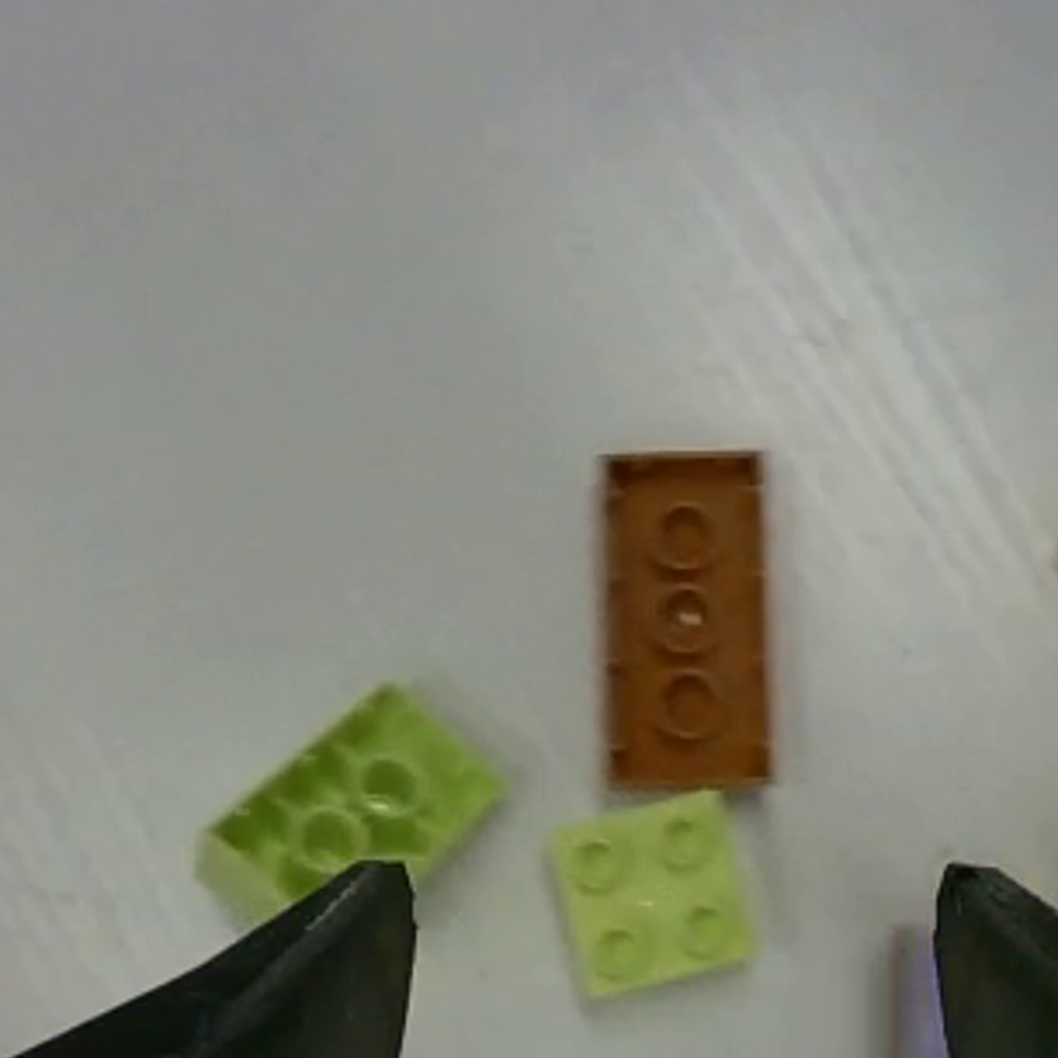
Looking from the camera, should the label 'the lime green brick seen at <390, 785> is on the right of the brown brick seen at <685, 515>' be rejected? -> yes
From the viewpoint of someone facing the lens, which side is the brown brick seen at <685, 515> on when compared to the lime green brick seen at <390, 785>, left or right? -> left
